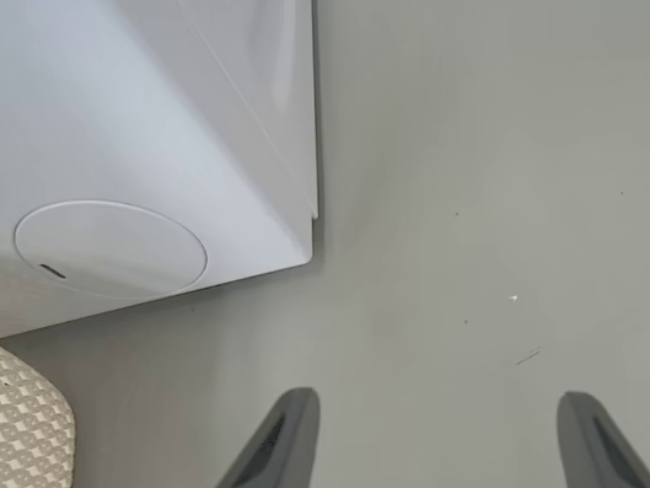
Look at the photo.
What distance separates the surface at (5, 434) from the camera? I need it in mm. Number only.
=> 365
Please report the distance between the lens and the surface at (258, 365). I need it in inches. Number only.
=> 15.5
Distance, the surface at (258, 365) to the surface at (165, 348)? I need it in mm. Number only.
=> 77
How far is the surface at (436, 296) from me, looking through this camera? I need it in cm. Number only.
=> 37.0
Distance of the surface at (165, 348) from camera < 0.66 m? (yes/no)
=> yes
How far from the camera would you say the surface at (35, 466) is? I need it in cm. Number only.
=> 37.9
